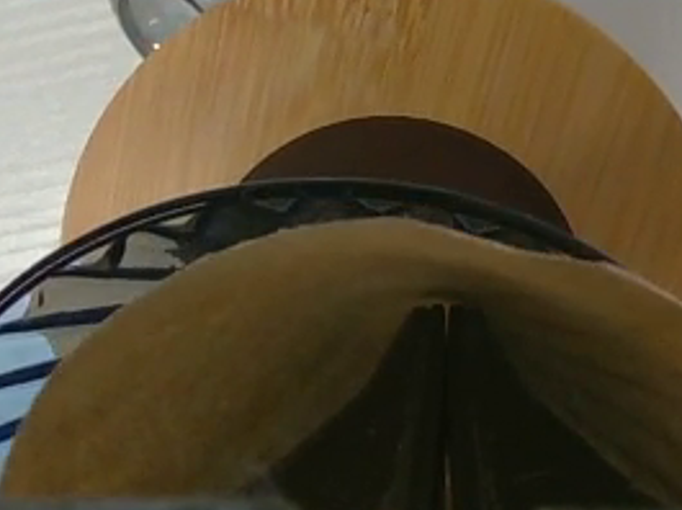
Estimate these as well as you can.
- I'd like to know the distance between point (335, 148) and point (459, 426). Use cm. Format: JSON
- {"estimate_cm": 7.6}
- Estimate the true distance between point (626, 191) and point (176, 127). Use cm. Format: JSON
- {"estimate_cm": 7.5}
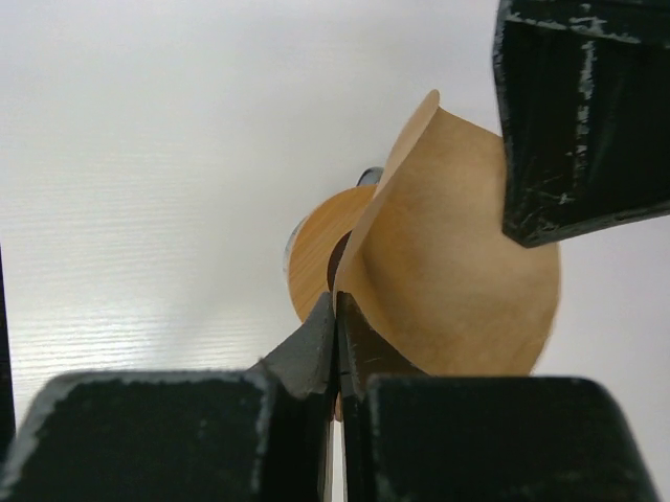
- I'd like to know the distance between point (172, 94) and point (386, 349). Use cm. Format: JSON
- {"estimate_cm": 32.4}
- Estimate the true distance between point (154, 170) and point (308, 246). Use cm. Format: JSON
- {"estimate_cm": 16.3}
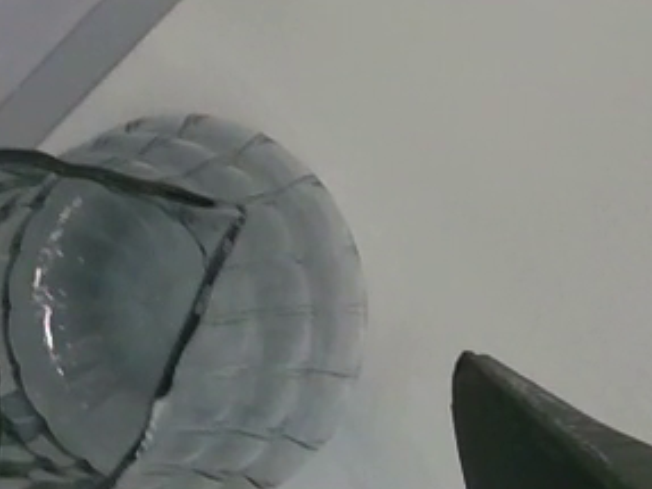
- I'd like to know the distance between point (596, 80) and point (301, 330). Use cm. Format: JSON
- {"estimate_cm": 10.0}
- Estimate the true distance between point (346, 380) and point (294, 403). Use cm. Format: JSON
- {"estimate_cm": 1.7}
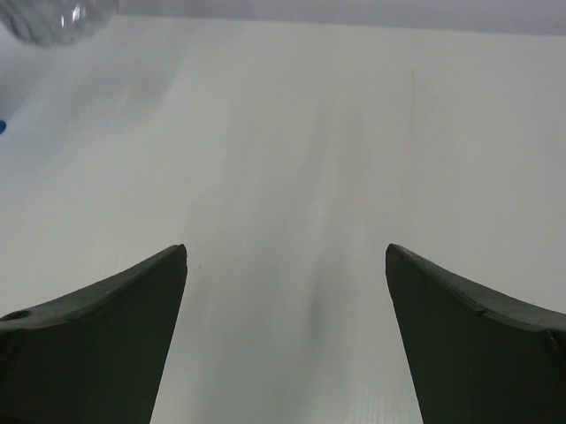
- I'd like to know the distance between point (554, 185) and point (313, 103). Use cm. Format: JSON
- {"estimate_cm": 26.3}
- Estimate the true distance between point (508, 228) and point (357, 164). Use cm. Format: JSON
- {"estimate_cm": 15.2}
